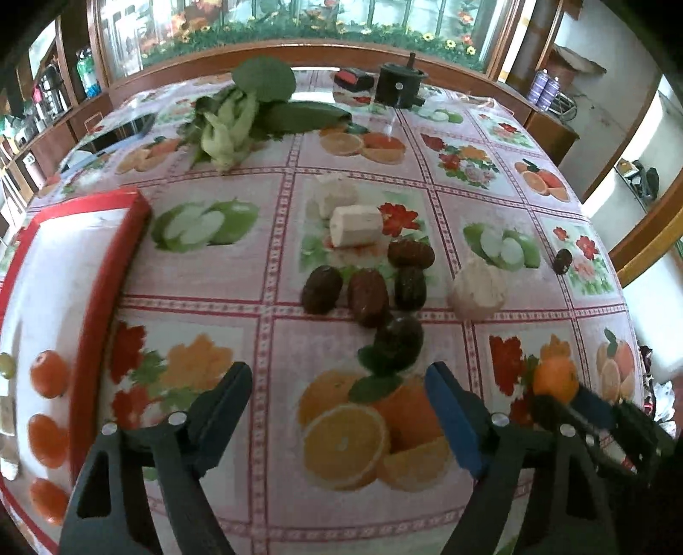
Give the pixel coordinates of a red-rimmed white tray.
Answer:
[98,299]

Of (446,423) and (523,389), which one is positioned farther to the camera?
(523,389)

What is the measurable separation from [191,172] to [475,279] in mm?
238

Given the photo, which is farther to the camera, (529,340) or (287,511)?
(529,340)

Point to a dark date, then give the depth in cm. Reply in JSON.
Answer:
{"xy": [399, 342], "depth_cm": 12.1}

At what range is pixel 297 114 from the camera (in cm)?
23.0

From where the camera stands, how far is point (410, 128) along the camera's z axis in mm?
261

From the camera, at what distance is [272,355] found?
0.131 meters

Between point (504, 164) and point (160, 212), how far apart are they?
36.9 centimetres

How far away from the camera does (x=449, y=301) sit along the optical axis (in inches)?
6.14

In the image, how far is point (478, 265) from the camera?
0.446ft

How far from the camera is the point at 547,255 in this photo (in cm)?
18.7

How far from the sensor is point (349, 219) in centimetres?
14.7

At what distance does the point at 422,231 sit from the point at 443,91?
0.393 m

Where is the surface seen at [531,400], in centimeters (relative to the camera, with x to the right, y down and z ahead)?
(12.9, 7.1, 12.9)

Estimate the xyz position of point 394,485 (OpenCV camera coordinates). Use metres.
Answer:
(0.029, 0.097, 0.106)

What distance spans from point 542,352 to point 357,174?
20.2 centimetres

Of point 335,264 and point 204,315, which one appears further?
point 335,264

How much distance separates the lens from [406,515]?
97mm
